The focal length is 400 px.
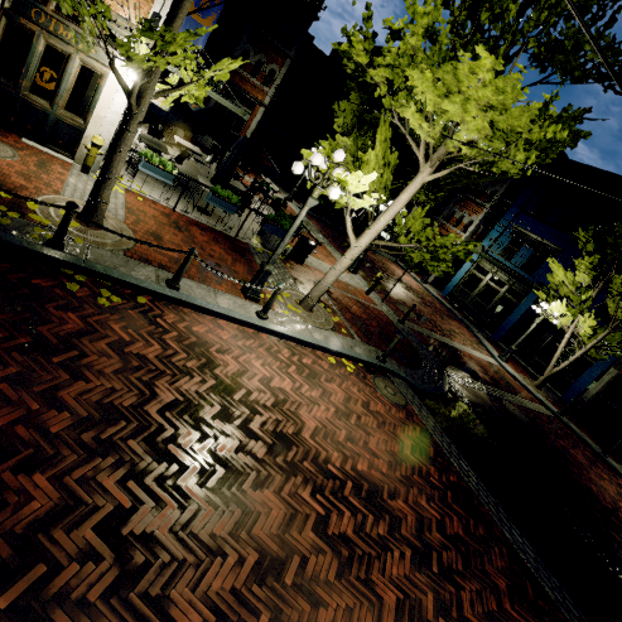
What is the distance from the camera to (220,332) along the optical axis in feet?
24.1

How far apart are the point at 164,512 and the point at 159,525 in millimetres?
137

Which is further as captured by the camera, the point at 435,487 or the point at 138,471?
the point at 435,487

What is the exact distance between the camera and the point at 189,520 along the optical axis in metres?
4.12

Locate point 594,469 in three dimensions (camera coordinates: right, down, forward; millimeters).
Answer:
(9536, 5312, 14543)

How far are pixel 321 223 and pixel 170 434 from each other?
70.5 feet

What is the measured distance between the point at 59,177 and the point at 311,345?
6.64m

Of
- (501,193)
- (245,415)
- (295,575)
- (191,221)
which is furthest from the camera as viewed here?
(501,193)

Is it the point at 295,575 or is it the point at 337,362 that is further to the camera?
the point at 337,362

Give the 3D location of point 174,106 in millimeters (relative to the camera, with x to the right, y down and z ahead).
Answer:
(-4094, -6134, 11529)

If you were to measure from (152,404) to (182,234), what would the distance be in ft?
19.2

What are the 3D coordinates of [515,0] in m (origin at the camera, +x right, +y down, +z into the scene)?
(3.29, -5.02, 6.39)

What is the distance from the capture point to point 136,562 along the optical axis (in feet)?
11.6

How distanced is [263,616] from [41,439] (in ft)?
8.64

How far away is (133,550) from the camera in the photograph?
11.7ft

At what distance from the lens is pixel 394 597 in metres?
4.92

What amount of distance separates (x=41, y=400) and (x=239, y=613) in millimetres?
2815

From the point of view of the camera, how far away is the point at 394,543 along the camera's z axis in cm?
566

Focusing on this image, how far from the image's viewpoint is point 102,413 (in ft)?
14.7

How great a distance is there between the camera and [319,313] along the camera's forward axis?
35.6ft

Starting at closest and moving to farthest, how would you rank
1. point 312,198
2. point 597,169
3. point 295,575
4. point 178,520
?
point 178,520, point 295,575, point 312,198, point 597,169

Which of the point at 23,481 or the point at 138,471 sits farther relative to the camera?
the point at 138,471

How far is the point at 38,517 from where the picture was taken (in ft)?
10.9
